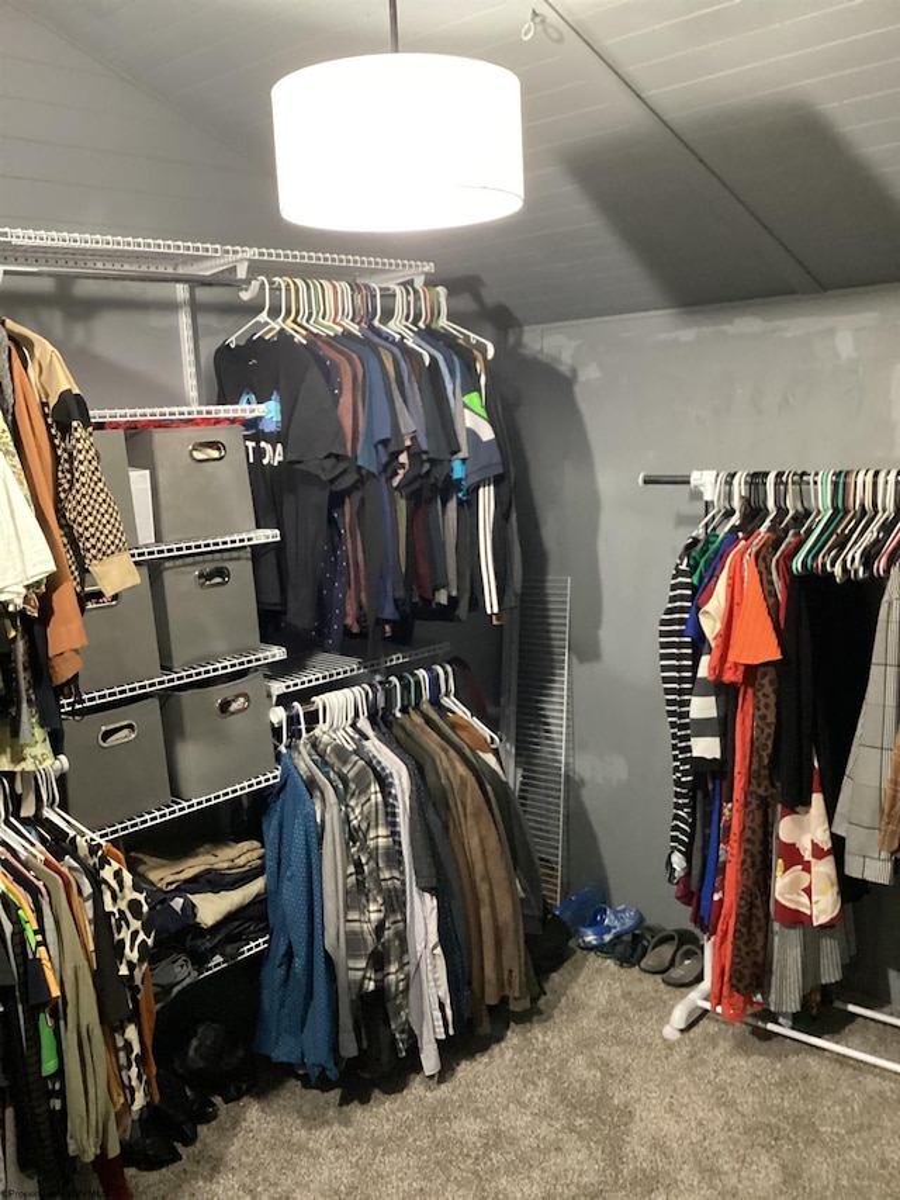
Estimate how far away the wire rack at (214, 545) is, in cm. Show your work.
Opposite edges: (131, 557), (281, 534)
True span across the line of sight ≈ 34.3 cm
Apparent span = √((281 - 131)² + (557 - 534)²) = 152 px
Focal length ≈ 1080 px
Distance from the camera = focal length × true span / apparent span = 1080 × 34.3 / 152 = 243.7 cm
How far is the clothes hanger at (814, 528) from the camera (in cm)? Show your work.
Opposite edges: (823, 470), (801, 573)
True span across the line of sight ≈ 24.9 cm
Apparent span = √((823 - 801)² + (573 - 470)²) = 105 px
Distance from the camera = focal length × true span / apparent span = 1080 × 24.9 / 105 = 256.1 cm
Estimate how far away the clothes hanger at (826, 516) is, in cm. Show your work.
Opposite edges: (837, 471), (814, 574)
True span across the line of sight ≈ 24.7 cm
Apparent span = √((837 - 814)² + (574 - 471)²) = 106 px
Distance from the camera = focal length × true span / apparent span = 1080 × 24.7 / 106 = 251.7 cm
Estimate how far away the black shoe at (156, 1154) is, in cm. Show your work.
Opposite edges: (123, 1154), (181, 1154)
True span across the line of sight ≈ 13.0 cm
Apparent span = 181 - 123 = 58 px
Distance from the camera = focal length × true span / apparent span = 1080 × 13.0 / 58 = 242.1 cm
